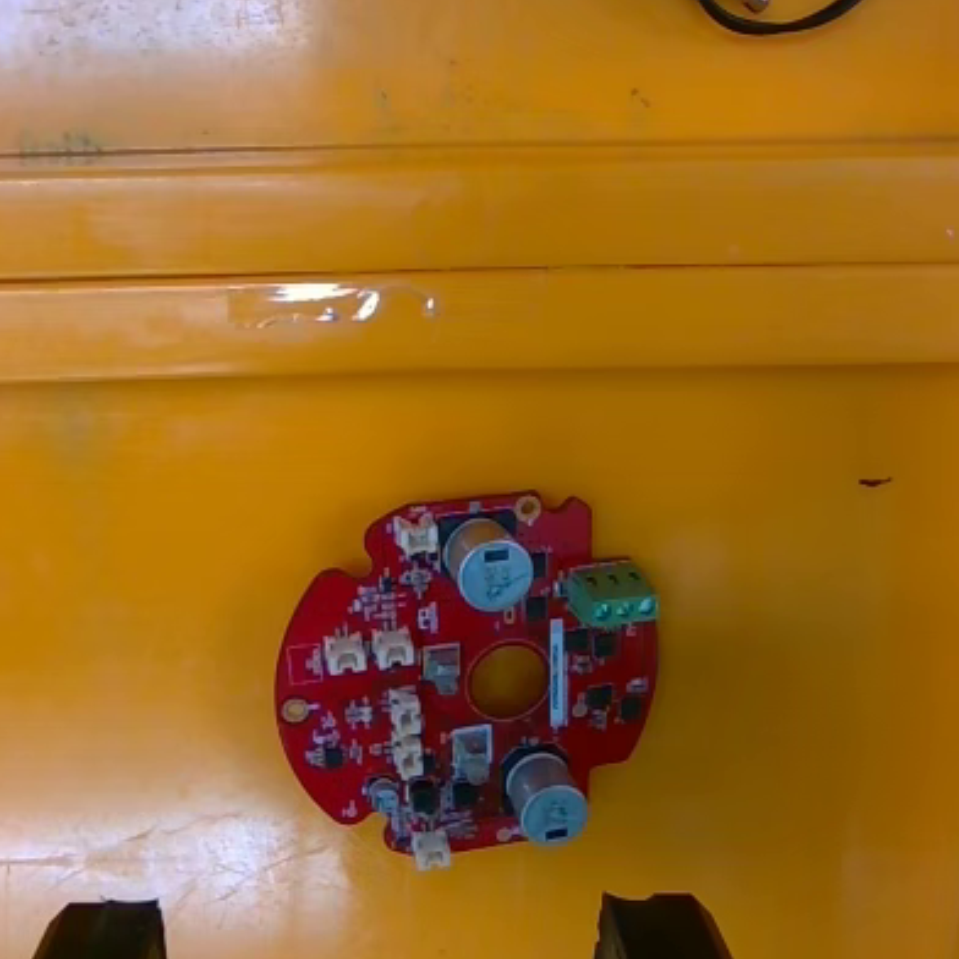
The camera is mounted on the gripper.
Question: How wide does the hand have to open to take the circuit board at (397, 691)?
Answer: Around 9.1 cm

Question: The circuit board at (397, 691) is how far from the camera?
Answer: Around 22.0 cm

